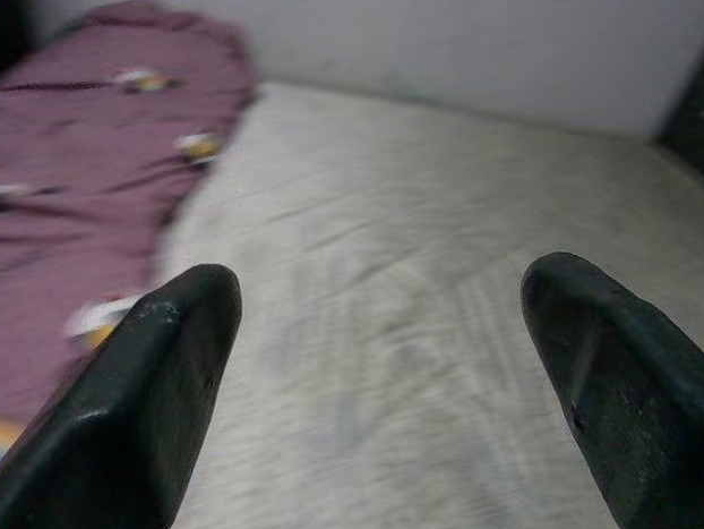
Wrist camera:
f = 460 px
(1) What's the z-distance of the spot at [546, 297] from the camera in inches?
Solution: 3.6
(2) The spot at [37, 88] is how far from the camera in inches?
Solution: 37.3
(3) Check if the spot at [176, 219] is closer to camera than the spot at [67, 112]. Answer yes or no.
Solution: yes
(4) Say the depth of the spot at [466, 487]. [inches]
Solution: 18.3
(5) Compute the depth of the spot at [480, 272] in camera coordinates. [inches]
Solution: 29.7
